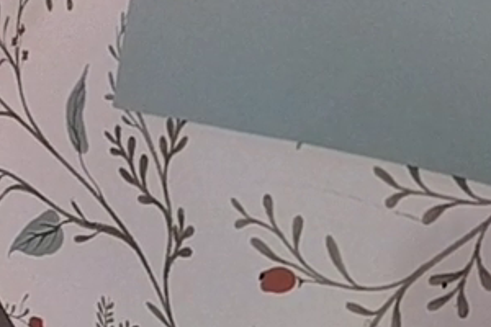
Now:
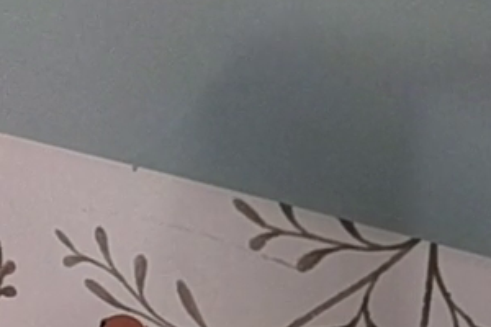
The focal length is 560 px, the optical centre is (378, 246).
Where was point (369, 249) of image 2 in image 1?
[479, 203]
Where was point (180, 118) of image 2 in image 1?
[334, 104]
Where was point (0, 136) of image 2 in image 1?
[193, 126]
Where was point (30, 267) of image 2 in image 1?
[206, 230]
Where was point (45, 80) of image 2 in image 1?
[231, 82]
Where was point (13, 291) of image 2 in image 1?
[189, 252]
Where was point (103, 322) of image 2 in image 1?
[262, 275]
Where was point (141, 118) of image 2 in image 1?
[304, 106]
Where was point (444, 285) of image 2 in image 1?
out of view
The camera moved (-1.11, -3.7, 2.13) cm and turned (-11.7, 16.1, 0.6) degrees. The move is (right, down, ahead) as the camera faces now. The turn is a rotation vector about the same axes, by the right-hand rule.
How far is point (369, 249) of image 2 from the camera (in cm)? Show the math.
Same point in image 1: (479, 203)
Lens distortion: small
Without the rotation = (479, 203) rotated by (11.7, -16.1, -0.6) degrees = (320, 85)
Shift in y = 85 - 249 = -164 px
Pixels from centre = 85 - 246 = -161 px
Depth = (focal length × move down - pixels from centre × move ahead) / shift = (560 × (-3.7) - (-161) × 2.13) / (-164) = (-2072 - (-342.93)) / (-164) = -1729.07 / (-164) = 10.5 cm
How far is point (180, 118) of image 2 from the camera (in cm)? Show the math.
Same point in image 1: (334, 104)
Lens distortion: too large to triangulate
Depth ≈ 9.4 cm
